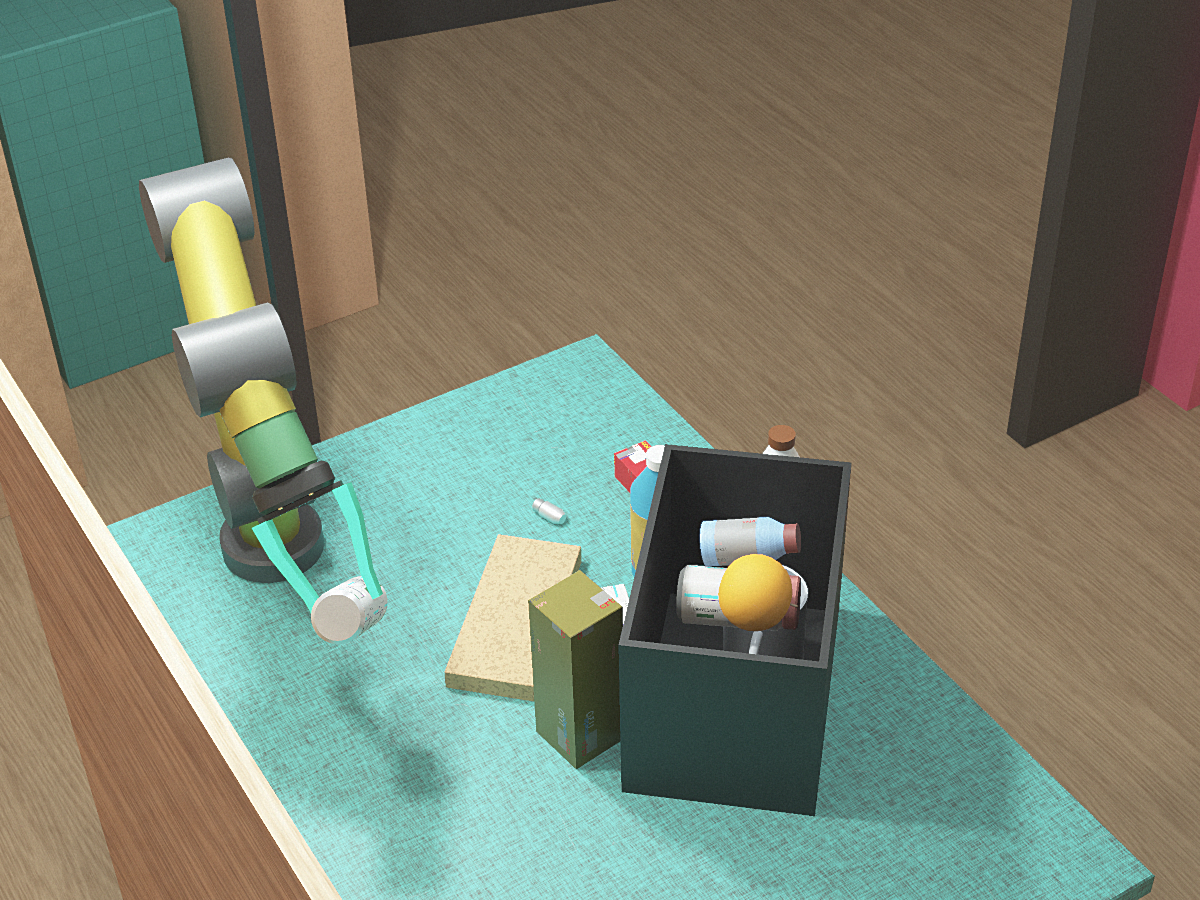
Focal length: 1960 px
Operator: Does the spot at pixel (1149, 813) appear closer to the camera than the can at (347, 611) in this picture?
Robot: no
Operator: Determine whether the box at (576, 667) is located at a distance greater than 400 cm from the camera.
Robot: no
Operator: The bottle at (747, 539) — depth (centimetres)? Answer in a sentence.
Robot: It's 202 cm away.
Operator: how far is the bottle at (747, 539) from the spot at pixel (861, 43) in real life
[centimetres] Answer in a sentence.
Robot: I'd say 315 cm.
